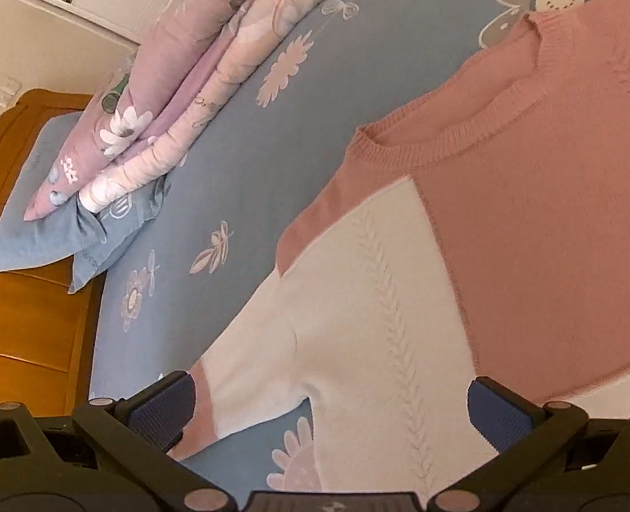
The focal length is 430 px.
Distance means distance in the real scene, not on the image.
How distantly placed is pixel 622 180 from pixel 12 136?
1.798 metres

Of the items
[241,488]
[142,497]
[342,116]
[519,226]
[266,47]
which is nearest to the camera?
[142,497]

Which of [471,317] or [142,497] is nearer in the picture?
[142,497]

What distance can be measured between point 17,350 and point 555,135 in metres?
1.304

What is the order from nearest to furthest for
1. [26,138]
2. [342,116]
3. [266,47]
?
[342,116] → [266,47] → [26,138]

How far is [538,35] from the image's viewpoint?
0.942 ft

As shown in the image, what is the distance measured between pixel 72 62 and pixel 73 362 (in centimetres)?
164.9

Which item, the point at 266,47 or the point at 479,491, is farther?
the point at 266,47

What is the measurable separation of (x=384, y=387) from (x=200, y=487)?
263mm

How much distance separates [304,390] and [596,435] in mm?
322

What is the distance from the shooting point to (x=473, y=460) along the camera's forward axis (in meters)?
0.232

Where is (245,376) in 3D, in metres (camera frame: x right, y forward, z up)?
(-0.077, 0.454, -0.132)

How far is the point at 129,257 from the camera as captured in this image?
1.067 m

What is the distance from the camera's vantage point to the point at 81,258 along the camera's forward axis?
1108 mm

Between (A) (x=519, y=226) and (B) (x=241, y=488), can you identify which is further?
(B) (x=241, y=488)

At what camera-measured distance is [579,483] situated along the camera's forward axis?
0.173 ft

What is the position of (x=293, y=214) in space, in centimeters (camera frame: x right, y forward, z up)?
(-2.5, 49.3, 4.9)

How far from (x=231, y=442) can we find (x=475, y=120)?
1.357 ft

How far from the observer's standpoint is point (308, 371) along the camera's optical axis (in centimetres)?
37.6

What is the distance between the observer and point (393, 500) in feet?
0.189

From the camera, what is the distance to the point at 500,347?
246 millimetres

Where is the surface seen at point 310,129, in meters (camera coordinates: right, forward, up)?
(-0.007, 0.529, 0.162)

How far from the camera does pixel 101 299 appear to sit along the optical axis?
1193mm
